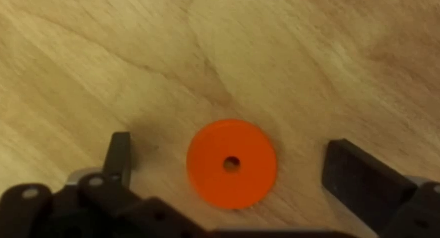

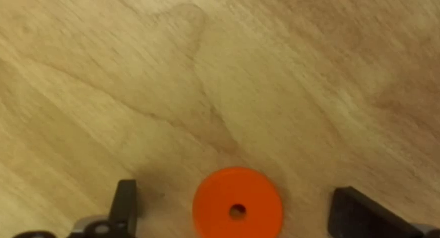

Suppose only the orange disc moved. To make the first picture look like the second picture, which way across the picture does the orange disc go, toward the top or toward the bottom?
toward the bottom
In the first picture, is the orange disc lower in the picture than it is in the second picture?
no
